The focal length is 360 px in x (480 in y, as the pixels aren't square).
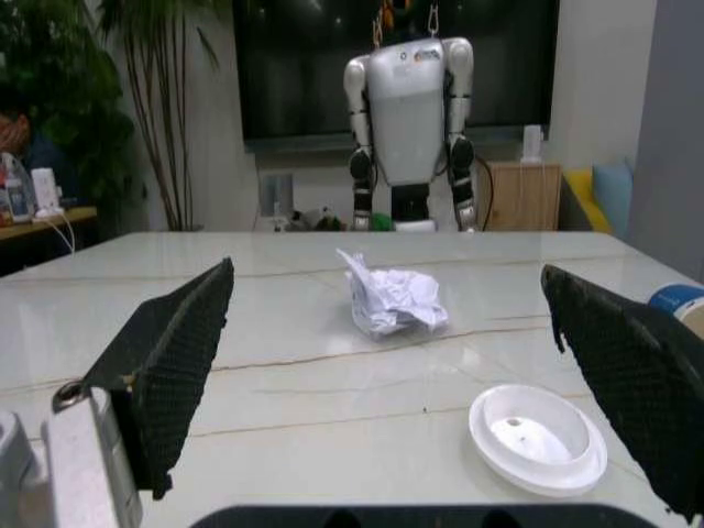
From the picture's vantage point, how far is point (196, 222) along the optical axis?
2730mm

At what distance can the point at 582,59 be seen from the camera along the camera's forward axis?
2036mm

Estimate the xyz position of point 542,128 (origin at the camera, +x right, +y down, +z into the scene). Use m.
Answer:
(1.128, -0.587, 2.048)

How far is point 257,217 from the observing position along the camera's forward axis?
2619 mm

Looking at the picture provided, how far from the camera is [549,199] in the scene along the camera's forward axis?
198.0 cm

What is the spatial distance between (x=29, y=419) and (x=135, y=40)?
243.5 centimetres

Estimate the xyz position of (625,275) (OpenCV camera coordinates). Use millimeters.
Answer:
(450, 16, 570)

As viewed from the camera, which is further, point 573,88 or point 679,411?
point 573,88

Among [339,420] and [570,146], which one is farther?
[570,146]

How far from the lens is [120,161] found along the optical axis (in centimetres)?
251.1

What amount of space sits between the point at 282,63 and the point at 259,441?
224.7 centimetres

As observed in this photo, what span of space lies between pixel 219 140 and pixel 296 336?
94.57 inches

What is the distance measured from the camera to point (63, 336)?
0.482 meters

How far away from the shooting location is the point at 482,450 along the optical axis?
25.9cm

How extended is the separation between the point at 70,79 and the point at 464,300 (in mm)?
2635

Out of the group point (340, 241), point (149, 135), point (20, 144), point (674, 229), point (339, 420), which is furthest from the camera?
point (149, 135)

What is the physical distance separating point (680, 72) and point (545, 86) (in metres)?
0.842

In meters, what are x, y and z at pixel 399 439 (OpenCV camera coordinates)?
(0.042, 0.108, 0.289)

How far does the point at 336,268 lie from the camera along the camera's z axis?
671 millimetres

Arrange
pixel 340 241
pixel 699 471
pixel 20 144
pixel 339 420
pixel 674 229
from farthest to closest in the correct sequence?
pixel 20 144, pixel 674 229, pixel 340 241, pixel 339 420, pixel 699 471

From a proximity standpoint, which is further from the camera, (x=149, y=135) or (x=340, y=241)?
(x=149, y=135)

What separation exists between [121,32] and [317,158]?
140.2cm

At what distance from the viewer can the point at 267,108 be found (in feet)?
7.609
